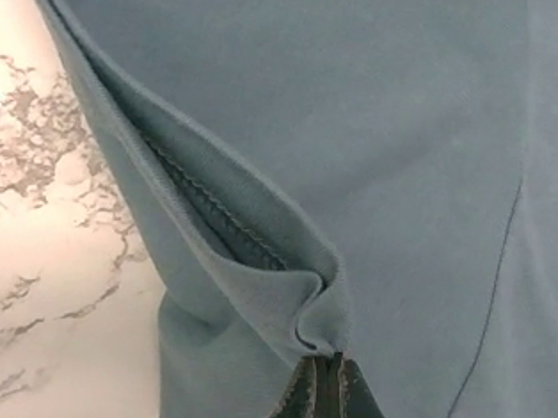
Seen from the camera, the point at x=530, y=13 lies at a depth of 8in.
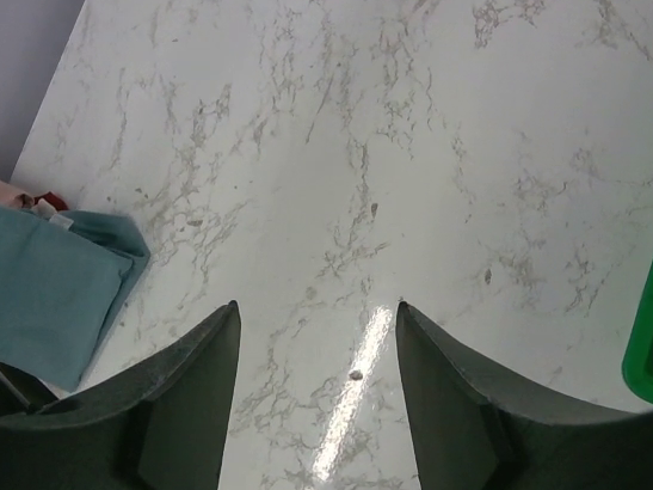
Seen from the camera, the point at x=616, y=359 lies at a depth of 14in.
